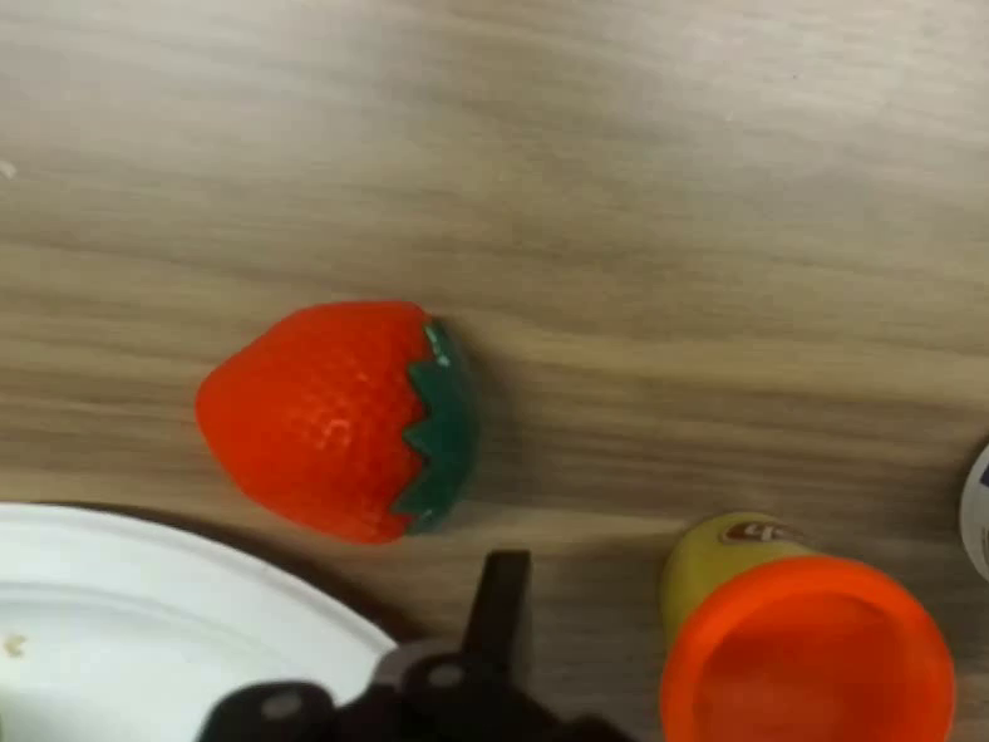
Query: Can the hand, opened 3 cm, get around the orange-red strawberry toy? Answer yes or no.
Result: No
